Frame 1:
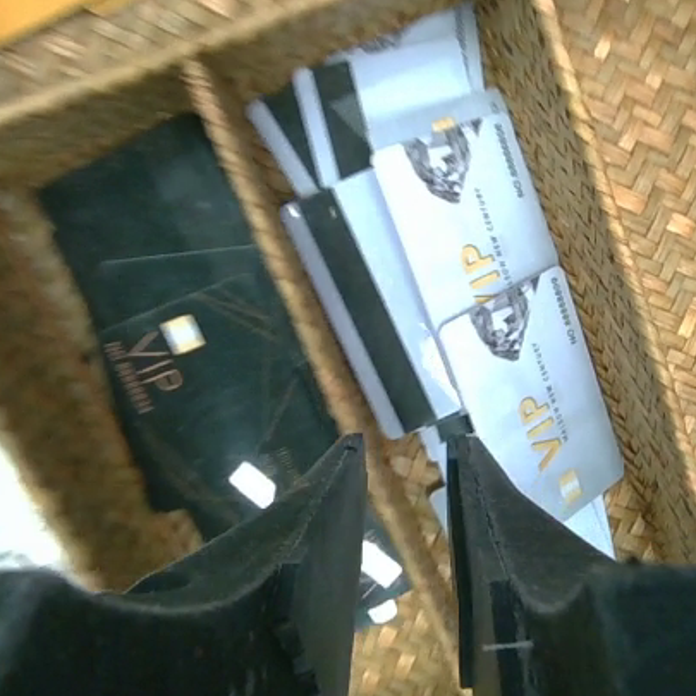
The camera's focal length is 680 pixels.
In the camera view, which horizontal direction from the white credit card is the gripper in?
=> left
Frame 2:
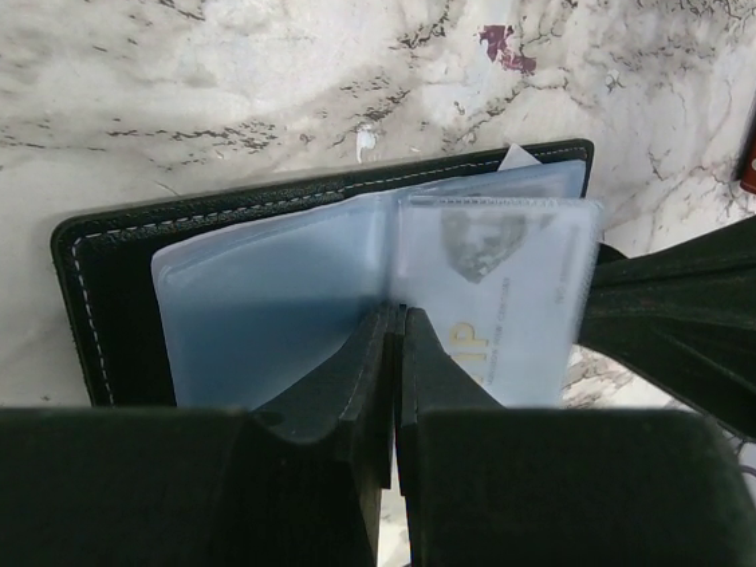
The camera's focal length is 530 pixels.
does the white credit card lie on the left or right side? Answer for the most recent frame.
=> right
